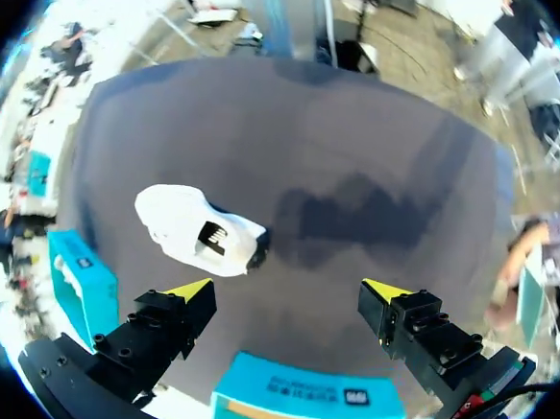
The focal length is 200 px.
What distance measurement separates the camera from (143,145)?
41.6 cm

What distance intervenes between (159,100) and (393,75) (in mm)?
1435

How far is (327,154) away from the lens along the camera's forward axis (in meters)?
0.349

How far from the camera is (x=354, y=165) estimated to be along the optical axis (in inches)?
13.45

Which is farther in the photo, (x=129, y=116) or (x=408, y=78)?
(x=408, y=78)

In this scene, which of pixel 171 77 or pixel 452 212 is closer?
pixel 452 212

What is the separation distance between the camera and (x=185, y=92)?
40.1cm

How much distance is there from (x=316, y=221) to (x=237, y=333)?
284 mm

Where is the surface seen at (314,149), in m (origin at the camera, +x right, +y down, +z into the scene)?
(0.062, -0.109, 0.353)

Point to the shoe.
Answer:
(199,233)

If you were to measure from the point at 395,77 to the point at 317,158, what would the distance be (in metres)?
1.308

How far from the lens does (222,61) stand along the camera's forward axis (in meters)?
0.389

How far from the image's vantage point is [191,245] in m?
0.299

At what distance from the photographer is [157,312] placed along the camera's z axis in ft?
0.215

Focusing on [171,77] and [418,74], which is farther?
[418,74]

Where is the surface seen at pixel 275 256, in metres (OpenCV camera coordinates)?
(-0.009, 0.084, 0.358)

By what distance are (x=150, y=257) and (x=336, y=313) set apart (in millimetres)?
426

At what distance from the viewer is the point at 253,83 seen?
37.5 centimetres
